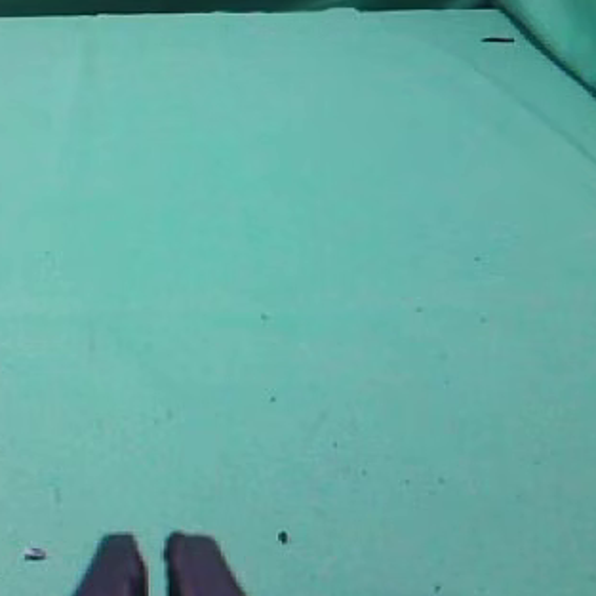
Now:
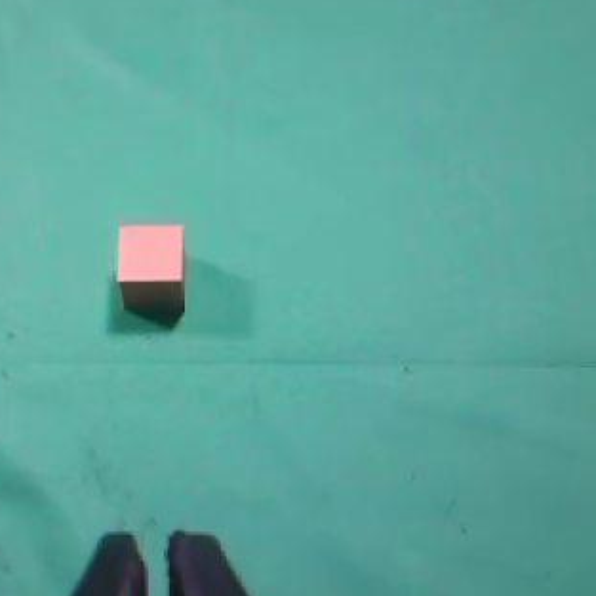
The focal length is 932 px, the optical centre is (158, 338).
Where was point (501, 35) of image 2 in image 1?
[348, 104]
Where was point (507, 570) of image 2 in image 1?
[389, 478]
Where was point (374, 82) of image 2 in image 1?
[229, 130]
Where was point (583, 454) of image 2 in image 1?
[465, 380]
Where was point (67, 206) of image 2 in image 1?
out of view
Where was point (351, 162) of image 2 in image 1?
[206, 177]
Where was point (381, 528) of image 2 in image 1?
[237, 445]
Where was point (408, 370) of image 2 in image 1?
[267, 318]
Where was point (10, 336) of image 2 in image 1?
out of view
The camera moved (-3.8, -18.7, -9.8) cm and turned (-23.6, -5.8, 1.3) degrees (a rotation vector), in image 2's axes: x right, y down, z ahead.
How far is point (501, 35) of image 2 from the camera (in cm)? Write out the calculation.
In image 1: (348, 104)
Lens distortion: small
With the camera's turn undone = (348, 104) rotated by (23.6, 5.8, -1.3) degrees = (495, -406)
Shift in y = -406 - 35 = -441 px
Pixels from centre = -406 - 338 = -744 px
Depth = (focal length · move down - pixels from centre · move ahead) / shift = (932 · (-18.7) - (-744) · (-9.8)) / (-441) = (-17428.4 - 7291.2) / (-441) = -24719.6 / (-441) = 56.1 cm
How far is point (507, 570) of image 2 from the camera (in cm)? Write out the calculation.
In image 1: (389, 478)
Lens distortion: small
With the camera's turn undone = (389, 478) rotated by (23.6, 5.8, -1.3) degrees = (499, 78)
Shift in y = 78 - 570 = -492 px
Pixels from centre = 78 - 338 = -260 px
Depth = (focal length · move down - pixels from centre · move ahead) / shift = (932 · (-18.7) - (-260) · (-9.8)) / (-492) = (-17428.4 - 2548) / (-492) = -19976.4 / (-492) = 40.6 cm
